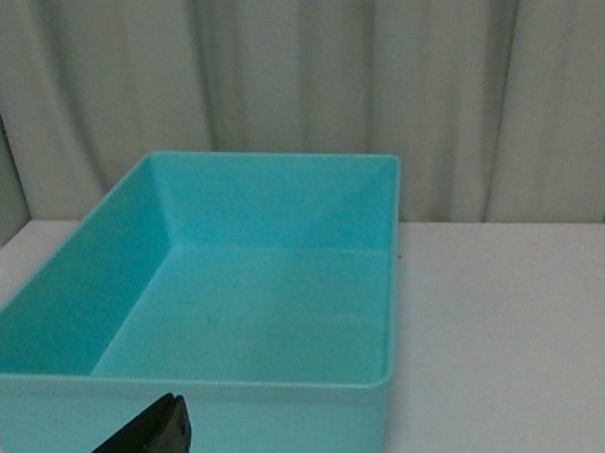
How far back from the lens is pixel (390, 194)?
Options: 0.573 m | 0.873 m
0.573 m
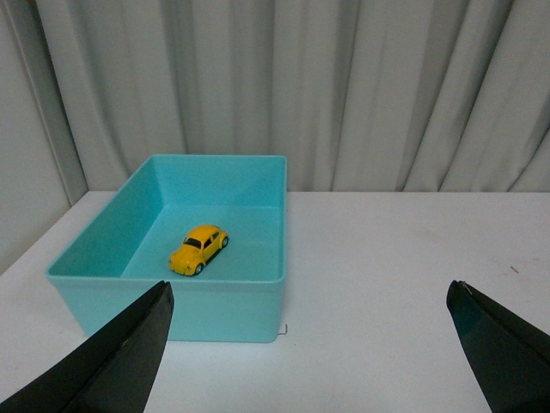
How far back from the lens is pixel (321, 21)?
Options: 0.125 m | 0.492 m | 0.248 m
0.492 m
